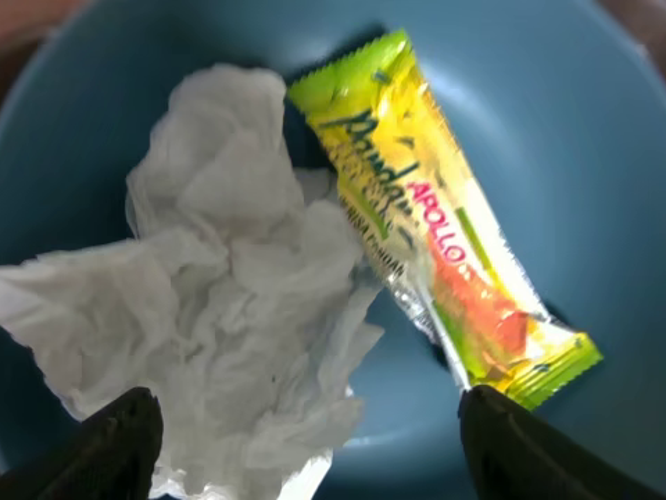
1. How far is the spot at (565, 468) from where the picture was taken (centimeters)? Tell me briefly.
The depth of the spot at (565, 468) is 5.9 cm.
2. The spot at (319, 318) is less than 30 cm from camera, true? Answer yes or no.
Yes
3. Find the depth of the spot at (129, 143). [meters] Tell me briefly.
The estimated depth of the spot at (129, 143) from the camera is 0.126 m.
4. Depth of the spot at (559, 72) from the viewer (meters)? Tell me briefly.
The spot at (559, 72) has a depth from the camera of 0.150 m.
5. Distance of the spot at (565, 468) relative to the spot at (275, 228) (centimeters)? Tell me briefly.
The real-world distance between the spot at (275, 228) and the spot at (565, 468) is approximately 9.2 cm.
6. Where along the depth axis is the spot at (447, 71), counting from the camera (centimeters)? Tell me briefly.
Seen from the camera, the spot at (447, 71) lies at a depth of 16.2 cm.
